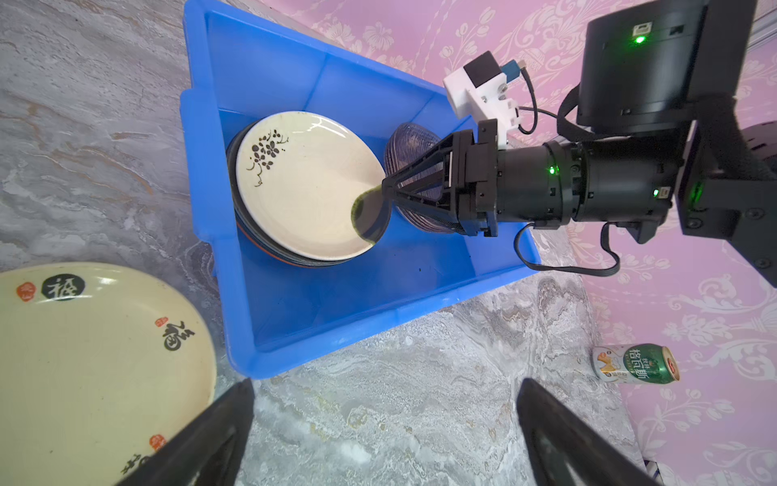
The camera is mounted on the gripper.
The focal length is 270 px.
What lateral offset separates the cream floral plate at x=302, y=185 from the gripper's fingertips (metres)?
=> 0.078 to the left
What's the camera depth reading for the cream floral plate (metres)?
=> 0.267
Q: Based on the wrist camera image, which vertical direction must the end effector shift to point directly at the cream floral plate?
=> up
